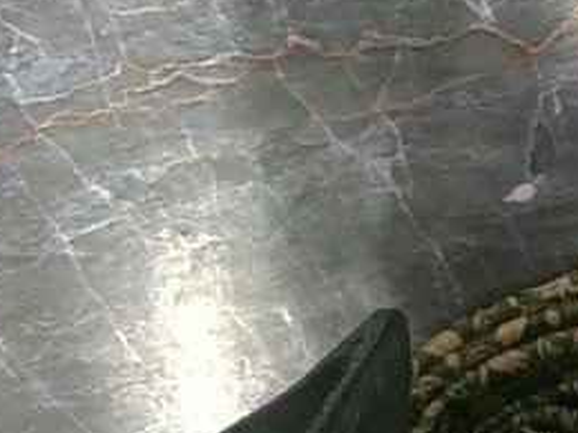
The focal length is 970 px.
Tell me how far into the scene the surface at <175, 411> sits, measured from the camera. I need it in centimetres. roughly 18.3 centimetres
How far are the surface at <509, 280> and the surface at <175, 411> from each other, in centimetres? roughly 6.5 centimetres
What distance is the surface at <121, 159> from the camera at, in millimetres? roughly 148 millimetres
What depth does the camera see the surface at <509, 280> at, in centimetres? roughly 16.1 centimetres
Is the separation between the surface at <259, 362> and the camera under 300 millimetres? yep
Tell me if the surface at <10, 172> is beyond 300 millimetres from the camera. nope
